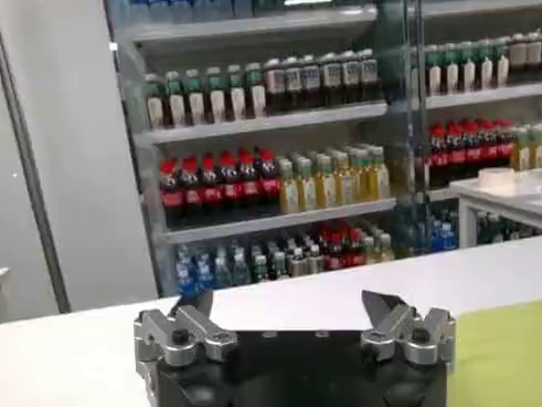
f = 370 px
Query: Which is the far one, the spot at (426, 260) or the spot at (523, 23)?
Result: Probably the spot at (523, 23).
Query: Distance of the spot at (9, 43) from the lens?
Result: The depth is 5.5 ft.
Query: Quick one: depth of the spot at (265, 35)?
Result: It's about 4.5 ft away.
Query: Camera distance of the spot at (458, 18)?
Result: The spot at (458, 18) sits about 4.7 ft away.
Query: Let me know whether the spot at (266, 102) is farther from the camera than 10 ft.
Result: No
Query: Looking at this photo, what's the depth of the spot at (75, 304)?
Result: I'd say 6.3 ft.
